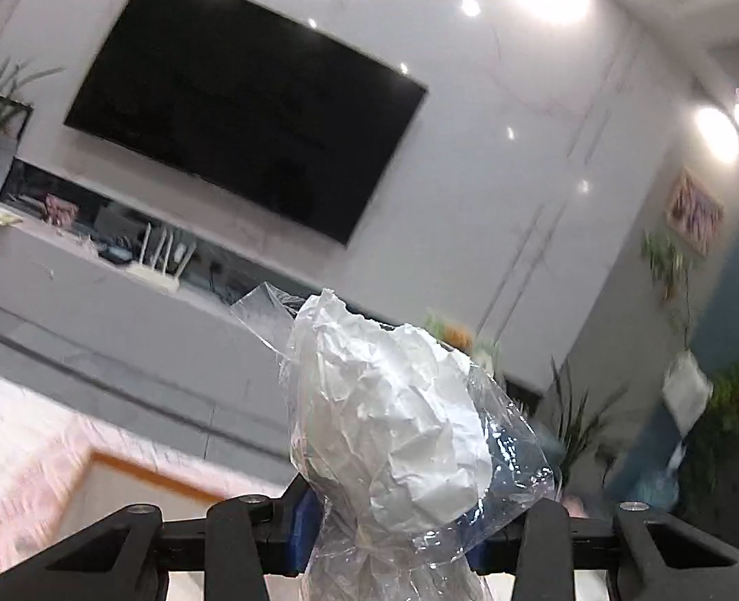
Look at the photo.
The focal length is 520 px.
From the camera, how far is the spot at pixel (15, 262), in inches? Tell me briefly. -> The distance between the lens and the spot at pixel (15, 262) is 59.0 in.
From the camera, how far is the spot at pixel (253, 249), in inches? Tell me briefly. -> The distance between the lens and the spot at pixel (253, 249) is 75.9 in.
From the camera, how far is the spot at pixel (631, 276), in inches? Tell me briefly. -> The distance between the lens and the spot at pixel (631, 276) is 91.1 in.
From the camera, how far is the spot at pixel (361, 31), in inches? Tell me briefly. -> The distance between the lens and the spot at pixel (361, 31) is 72.1 in.
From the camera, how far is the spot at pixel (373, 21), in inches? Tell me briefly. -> The distance between the lens and the spot at pixel (373, 21) is 72.0 in.
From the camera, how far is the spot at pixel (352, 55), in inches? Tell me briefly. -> The distance between the lens and the spot at pixel (352, 55) is 68.9 in.
